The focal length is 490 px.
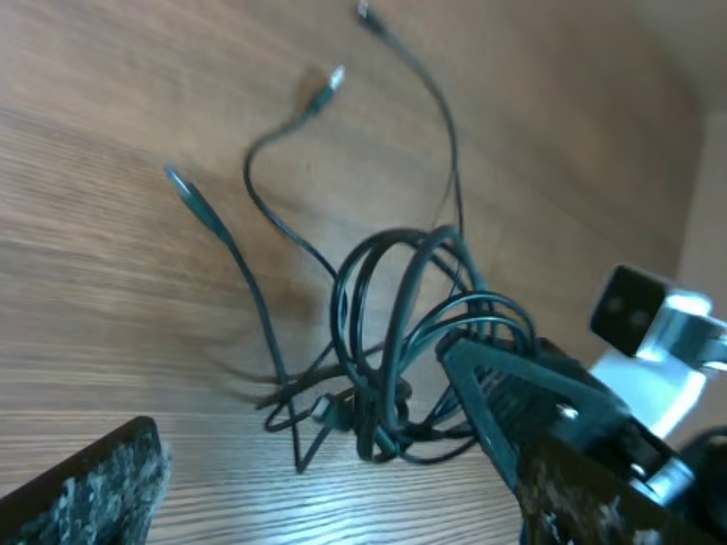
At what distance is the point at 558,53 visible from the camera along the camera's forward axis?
19.22 inches

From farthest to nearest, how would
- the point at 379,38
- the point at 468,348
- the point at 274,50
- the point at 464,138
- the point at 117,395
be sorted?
the point at 464,138, the point at 379,38, the point at 274,50, the point at 117,395, the point at 468,348

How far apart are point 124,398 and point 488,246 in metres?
0.323

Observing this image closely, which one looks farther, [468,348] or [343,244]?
[343,244]

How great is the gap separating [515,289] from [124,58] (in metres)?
0.386

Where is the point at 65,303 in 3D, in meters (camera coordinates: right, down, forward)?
(-0.147, 0.015, 0.236)

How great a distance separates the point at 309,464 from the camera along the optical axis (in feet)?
1.139

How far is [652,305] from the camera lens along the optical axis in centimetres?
24.0

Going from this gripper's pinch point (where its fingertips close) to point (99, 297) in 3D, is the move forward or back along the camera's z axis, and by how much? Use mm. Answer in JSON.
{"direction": "forward", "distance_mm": 151}

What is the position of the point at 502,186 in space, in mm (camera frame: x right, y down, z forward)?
(126, -78, 454)

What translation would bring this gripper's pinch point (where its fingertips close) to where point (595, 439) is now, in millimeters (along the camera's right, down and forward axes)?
(113, 45, 138)

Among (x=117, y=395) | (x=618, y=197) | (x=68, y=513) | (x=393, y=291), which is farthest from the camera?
(x=618, y=197)

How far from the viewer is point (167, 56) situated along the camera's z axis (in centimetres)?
25.4

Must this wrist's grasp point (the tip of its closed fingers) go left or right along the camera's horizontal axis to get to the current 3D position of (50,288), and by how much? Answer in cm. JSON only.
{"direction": "left", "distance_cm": 14.7}

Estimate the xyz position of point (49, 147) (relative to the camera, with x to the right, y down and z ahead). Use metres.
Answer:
(-0.148, -0.059, 0.224)

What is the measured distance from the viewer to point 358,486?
14.96 inches

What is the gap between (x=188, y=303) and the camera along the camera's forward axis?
27.7 cm

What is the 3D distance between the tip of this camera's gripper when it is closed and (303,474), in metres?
0.275

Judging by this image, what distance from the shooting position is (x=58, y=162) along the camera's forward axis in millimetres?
227

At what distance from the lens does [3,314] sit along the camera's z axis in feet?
0.721

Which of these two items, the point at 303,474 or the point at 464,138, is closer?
the point at 303,474

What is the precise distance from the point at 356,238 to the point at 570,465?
0.278 metres

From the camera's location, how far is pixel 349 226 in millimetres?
345

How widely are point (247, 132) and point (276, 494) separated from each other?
9.39 inches

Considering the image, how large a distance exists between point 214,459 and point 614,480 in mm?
274

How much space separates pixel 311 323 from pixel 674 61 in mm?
626

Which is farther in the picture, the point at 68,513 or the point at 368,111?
the point at 368,111
